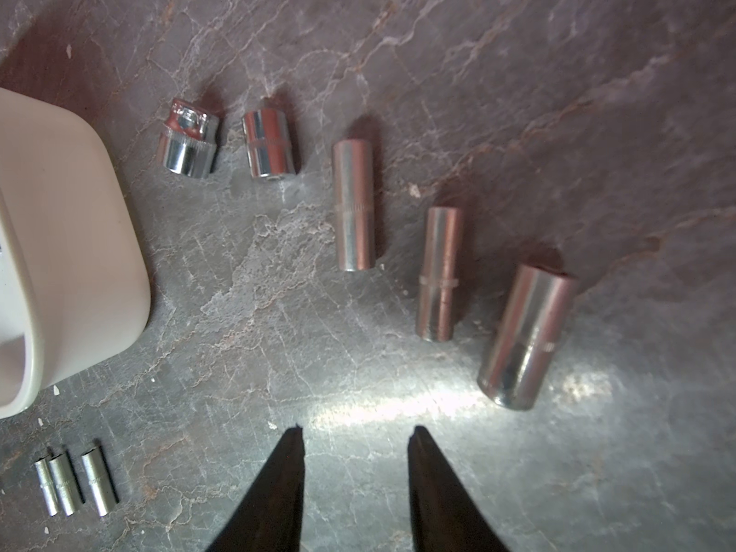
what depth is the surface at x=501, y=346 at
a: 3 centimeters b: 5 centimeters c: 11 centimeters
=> c
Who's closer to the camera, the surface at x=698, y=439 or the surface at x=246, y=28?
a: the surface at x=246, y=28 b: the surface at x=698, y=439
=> b
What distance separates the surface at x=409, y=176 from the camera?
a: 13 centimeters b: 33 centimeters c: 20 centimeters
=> a
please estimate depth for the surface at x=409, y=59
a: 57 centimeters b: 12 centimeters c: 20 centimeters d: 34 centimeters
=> b
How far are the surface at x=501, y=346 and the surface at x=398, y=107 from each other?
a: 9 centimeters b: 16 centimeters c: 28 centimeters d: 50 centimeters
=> a
